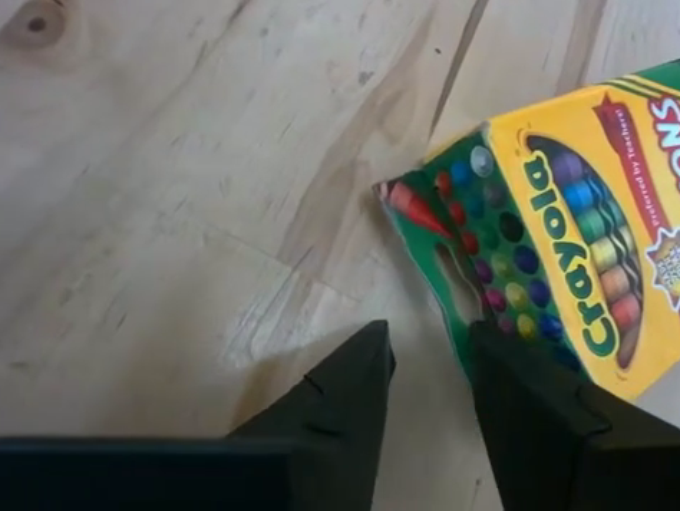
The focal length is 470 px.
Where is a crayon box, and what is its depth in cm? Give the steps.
Position in the image: (588, 204)
Opposite edges: (529, 106), (662, 373)
Apparent span = √((662 - 529)² + (373 - 106)²) = 298 px
True span ≈ 6.3 cm
Distance = focal length · true span / apparent span = 470 · 6.3 / 298 = 9.9 cm
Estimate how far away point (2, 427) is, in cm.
6.5
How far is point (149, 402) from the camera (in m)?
0.073
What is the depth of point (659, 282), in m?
0.102
